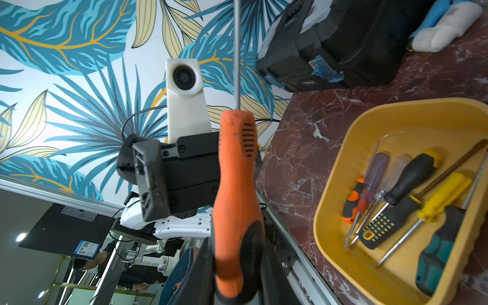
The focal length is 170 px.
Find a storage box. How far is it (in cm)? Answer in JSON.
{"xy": [397, 129], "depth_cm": 29.3}
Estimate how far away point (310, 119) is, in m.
0.526
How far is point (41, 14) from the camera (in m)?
0.477
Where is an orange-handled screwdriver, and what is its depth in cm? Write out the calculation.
Position in the image: (238, 230)
Endpoints: (213, 207), (258, 206)
Apparent size = √((258 − 213)² + (207 − 206)²) = 45 px
Real size ≈ 2.1 cm
Depth = focal length × real size ÷ apparent size = 170 × 2.1 ÷ 45 = 7.9 cm
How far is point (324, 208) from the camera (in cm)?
31.1
